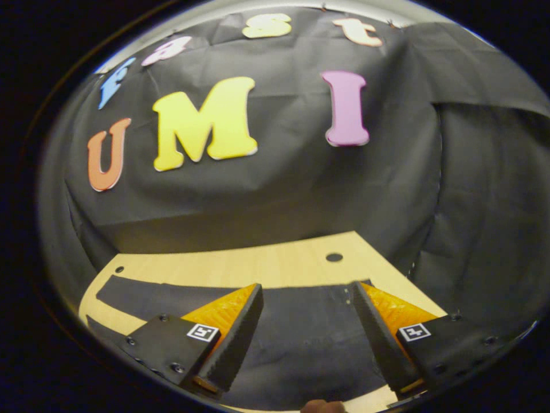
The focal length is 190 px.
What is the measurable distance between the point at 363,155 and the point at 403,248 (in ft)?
1.73

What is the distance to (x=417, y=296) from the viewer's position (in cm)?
28.6

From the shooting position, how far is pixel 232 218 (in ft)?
2.07

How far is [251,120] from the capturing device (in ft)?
1.75

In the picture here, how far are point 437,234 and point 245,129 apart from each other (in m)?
0.98

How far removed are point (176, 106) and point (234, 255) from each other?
65.6cm

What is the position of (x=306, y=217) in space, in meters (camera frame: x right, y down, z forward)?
(0.116, 0.044, 0.666)

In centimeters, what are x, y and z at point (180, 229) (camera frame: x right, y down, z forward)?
(-36.4, 9.2, 63.2)

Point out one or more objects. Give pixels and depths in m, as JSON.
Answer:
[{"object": "table", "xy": [262, 264], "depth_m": 0.571}, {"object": "jeans", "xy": [301, 339], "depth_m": 0.257}]

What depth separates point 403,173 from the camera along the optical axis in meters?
0.61

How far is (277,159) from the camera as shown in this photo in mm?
571

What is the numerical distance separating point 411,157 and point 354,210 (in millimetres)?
367

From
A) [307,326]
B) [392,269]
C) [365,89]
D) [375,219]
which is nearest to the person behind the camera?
[307,326]

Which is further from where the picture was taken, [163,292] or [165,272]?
[165,272]

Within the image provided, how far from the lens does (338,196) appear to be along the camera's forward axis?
65.0cm

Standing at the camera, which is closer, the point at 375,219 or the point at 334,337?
the point at 334,337

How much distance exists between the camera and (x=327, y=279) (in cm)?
44.4

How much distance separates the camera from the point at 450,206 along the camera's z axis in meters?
0.54
